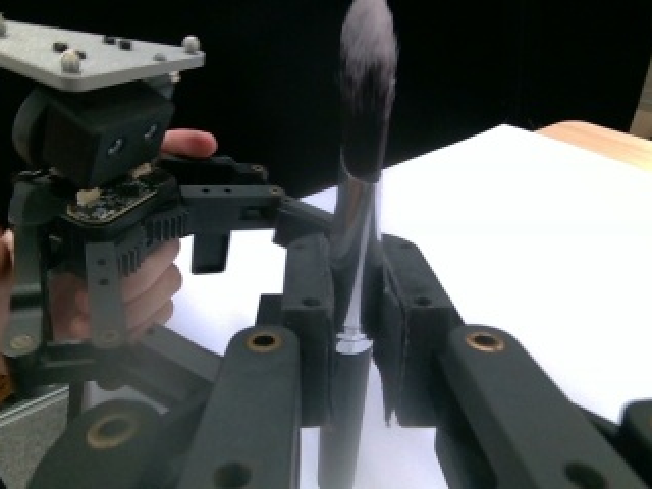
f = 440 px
the depth at the surface at [245, 149]? Tell me briefly. -> The camera is 787 mm from the surface at [245, 149].
the depth at the surface at [538, 184]? Tell me briefly. -> The camera is 423 mm from the surface at [538, 184].
the depth at the surface at [449, 188]? Tell me briefly. -> The camera is 449 mm from the surface at [449, 188].
the depth at the surface at [630, 100]? Tell me briefly. -> The camera is 1134 mm from the surface at [630, 100].
the depth at the surface at [524, 25]? Tell me briefly. -> The camera is 914 mm from the surface at [524, 25].
the depth at the surface at [589, 180]? Tell me briefly. -> The camera is 412 mm from the surface at [589, 180].
Tell me how far into the scene the surface at [5, 276] sits, measured from the camera. Tell me briefly. -> 167 mm or so.
